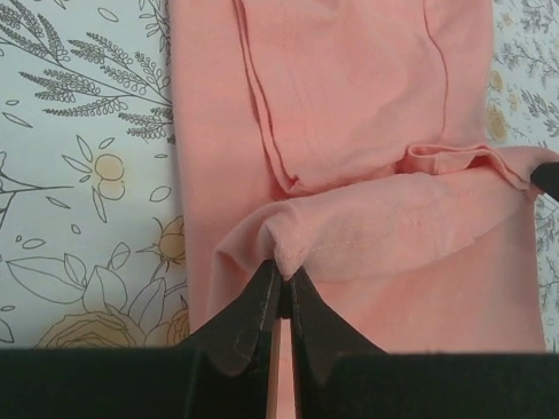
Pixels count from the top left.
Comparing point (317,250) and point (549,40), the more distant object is point (549,40).
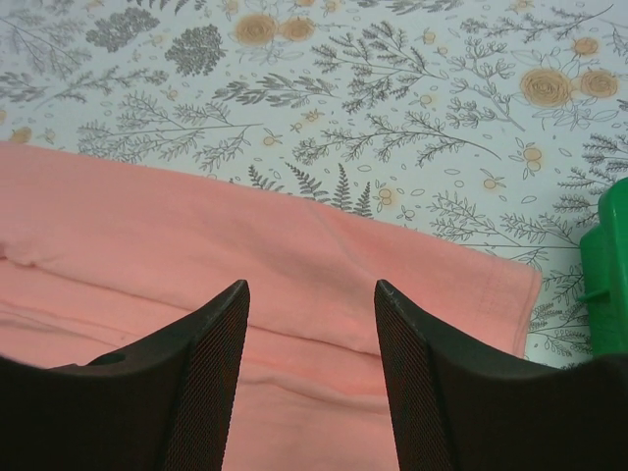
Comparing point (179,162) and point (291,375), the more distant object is point (179,162).
